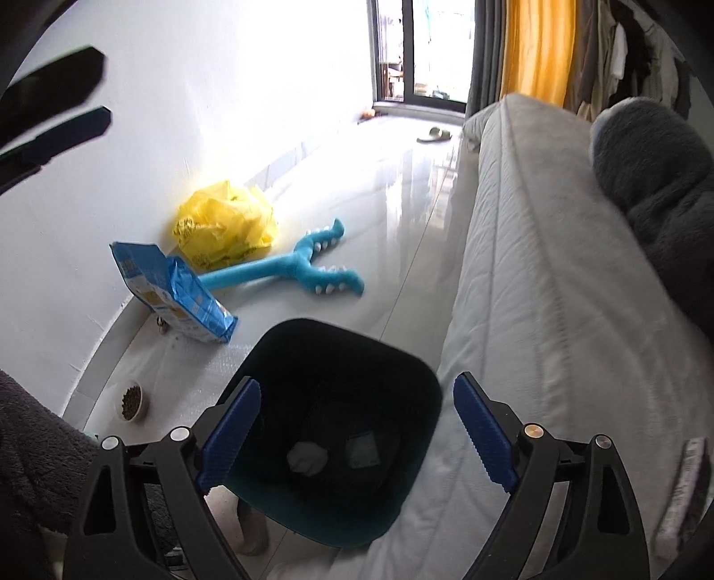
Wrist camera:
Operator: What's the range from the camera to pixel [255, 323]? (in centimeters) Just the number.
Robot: 66.0
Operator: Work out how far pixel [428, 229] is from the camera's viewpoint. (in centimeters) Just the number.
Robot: 83.8
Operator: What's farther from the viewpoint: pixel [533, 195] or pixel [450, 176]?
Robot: pixel [450, 176]
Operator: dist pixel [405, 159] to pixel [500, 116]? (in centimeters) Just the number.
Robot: 62.7
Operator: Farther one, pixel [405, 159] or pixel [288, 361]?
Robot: pixel [405, 159]
